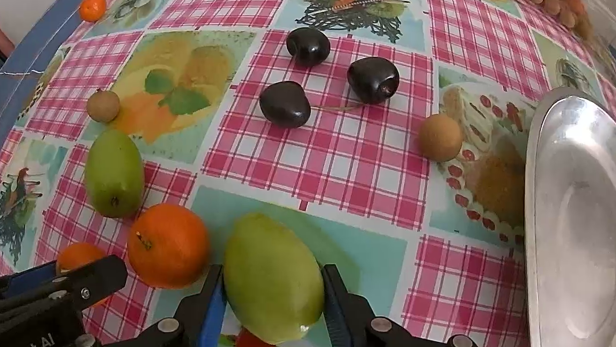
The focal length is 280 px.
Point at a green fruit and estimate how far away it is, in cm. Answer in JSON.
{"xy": [273, 281], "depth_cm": 9.5}
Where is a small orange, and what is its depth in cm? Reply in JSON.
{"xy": [169, 248], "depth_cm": 10.9}
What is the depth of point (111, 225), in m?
0.153
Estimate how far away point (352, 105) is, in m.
0.152
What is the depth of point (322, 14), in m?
0.180
